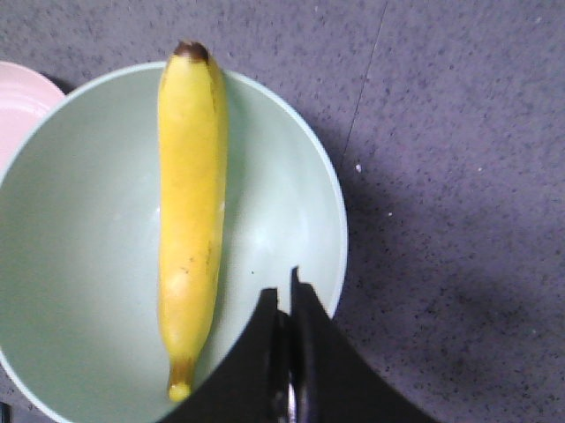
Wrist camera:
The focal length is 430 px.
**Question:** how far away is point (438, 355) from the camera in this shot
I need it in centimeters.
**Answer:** 28.6 cm

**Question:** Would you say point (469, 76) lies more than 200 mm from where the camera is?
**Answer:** yes

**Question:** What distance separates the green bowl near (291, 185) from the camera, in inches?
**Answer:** 11.1 in

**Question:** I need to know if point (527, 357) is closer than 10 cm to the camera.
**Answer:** no

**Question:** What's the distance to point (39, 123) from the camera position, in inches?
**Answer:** 9.6 in

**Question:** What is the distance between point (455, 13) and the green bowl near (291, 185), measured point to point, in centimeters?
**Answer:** 19.2 cm

